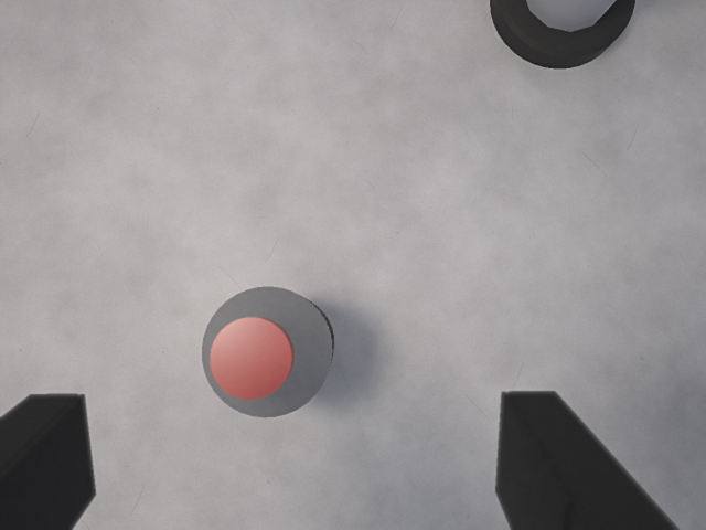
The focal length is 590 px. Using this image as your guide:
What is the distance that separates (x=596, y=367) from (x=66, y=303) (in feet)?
1.100

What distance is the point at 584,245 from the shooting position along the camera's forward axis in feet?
1.239

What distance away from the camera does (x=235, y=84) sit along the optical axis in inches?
15.07

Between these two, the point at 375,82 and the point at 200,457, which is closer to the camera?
the point at 200,457

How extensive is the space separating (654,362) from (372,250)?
0.192 metres

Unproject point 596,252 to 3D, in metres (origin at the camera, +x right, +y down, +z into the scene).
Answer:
(0.156, -0.008, 0.377)

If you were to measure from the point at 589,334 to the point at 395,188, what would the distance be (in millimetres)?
154

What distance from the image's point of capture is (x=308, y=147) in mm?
380

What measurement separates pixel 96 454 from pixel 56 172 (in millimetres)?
178

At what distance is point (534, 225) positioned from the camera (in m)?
0.378

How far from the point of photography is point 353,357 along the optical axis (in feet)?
1.207

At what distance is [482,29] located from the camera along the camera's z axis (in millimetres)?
390

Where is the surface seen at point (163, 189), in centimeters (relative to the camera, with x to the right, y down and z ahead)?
(-12.1, -4.8, 37.5)

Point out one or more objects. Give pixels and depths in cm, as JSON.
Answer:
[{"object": "bottle", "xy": [267, 351], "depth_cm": 21.6}]

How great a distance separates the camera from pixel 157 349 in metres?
0.366

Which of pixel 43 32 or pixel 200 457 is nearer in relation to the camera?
pixel 200 457

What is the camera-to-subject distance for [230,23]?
15.22 inches

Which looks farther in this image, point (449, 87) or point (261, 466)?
point (449, 87)
